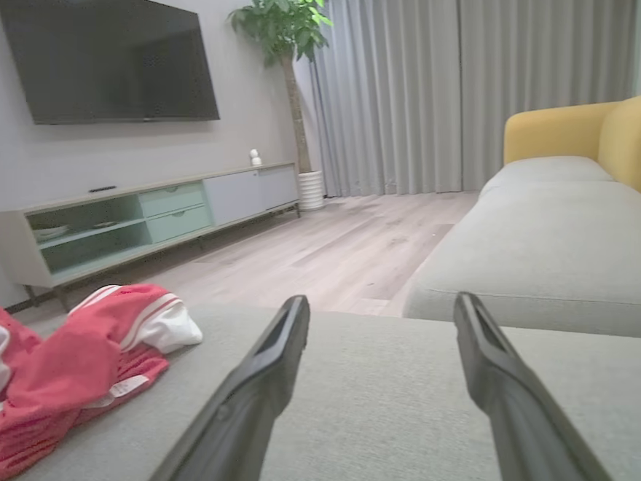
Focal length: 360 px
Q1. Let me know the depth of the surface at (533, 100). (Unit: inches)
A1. The surface at (533, 100) sits about 124.5 inches away.

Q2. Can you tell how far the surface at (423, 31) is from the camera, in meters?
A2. It's about 3.524 meters away.

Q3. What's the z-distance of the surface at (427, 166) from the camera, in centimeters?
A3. Somewhere near 383.1 centimeters.

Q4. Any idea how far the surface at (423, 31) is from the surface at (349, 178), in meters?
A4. Straight line: 1.658 meters.

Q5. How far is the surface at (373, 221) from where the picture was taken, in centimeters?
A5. I'd say 286.7 centimeters.

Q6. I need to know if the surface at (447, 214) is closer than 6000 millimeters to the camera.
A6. Yes

